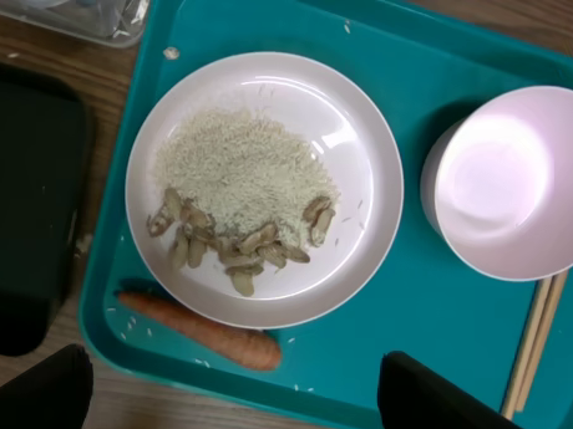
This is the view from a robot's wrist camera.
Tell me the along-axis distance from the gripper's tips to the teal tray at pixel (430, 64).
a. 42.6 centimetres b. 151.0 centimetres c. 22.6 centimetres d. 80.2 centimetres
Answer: c
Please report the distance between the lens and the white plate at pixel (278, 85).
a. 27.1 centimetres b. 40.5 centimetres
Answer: a
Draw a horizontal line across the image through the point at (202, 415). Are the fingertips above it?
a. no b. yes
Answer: b
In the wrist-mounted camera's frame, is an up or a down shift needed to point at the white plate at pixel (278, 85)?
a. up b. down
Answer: a
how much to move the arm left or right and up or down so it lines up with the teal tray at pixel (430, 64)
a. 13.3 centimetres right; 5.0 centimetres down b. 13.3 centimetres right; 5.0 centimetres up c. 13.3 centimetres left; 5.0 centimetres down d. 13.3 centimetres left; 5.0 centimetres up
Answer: b
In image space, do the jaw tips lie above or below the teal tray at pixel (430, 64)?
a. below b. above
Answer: a
